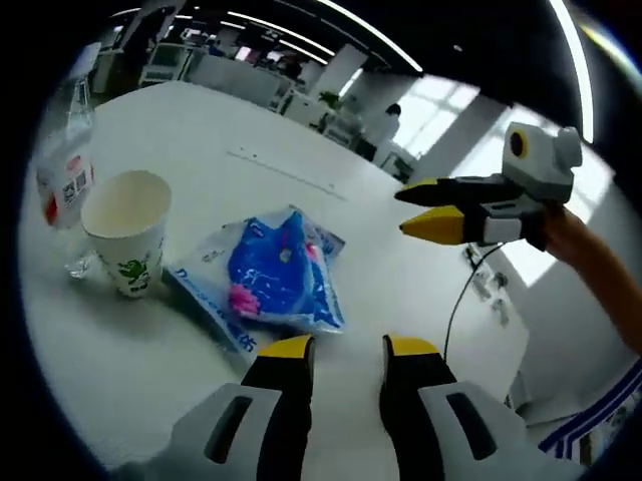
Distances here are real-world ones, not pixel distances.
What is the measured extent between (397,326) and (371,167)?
88.7cm

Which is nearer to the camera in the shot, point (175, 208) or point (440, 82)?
point (175, 208)

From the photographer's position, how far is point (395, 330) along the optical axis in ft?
0.907

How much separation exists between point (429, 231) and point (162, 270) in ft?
0.694

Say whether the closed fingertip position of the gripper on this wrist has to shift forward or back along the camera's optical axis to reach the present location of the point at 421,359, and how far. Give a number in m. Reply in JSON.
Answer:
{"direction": "back", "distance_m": 0.046}

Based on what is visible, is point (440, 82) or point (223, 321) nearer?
point (223, 321)

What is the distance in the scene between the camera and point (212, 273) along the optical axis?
16.5 cm

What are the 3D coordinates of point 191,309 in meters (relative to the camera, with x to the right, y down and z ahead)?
(-0.127, 0.052, 0.139)

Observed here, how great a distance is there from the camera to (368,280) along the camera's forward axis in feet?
1.063

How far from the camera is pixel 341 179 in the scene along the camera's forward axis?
0.584 metres

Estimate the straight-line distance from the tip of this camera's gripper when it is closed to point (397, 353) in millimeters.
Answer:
48

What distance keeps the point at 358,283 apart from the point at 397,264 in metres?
0.150

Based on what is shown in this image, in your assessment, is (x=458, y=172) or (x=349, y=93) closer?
(x=458, y=172)

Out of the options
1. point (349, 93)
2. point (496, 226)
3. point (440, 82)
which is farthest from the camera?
point (349, 93)

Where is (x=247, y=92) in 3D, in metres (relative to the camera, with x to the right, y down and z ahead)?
(-0.452, -0.732, 0.733)

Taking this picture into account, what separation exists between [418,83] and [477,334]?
4.513m

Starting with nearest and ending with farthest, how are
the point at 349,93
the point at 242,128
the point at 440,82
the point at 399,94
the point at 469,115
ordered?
1. the point at 242,128
2. the point at 469,115
3. the point at 440,82
4. the point at 399,94
5. the point at 349,93

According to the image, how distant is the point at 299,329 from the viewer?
184 millimetres

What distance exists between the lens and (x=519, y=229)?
0.398 ft

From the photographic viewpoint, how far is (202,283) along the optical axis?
151 millimetres

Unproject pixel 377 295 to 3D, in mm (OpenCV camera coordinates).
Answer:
(52, 72, 309)

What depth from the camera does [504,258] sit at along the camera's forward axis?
5.758ft

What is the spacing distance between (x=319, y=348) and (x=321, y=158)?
577 mm

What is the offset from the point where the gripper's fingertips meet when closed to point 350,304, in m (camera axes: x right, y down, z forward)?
(0.013, 0.022, 0.139)

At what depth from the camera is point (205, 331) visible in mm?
136

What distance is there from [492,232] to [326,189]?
0.389 meters

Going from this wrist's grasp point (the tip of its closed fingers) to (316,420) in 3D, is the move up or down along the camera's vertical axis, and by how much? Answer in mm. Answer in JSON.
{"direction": "down", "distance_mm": 96}
